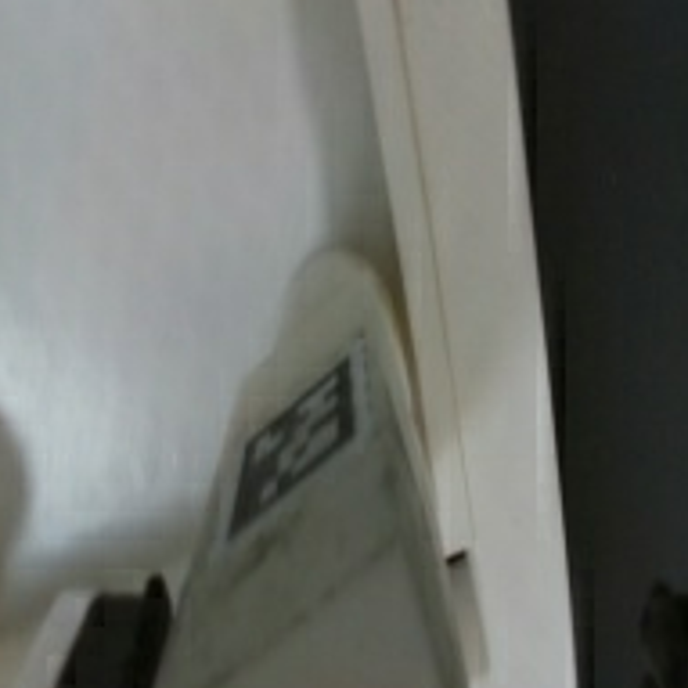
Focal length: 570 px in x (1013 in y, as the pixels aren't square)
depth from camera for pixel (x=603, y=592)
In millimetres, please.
164 millimeters
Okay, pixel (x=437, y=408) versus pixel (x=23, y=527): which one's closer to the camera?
Pixel (x=437, y=408)
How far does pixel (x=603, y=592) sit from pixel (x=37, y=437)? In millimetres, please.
158 millimeters
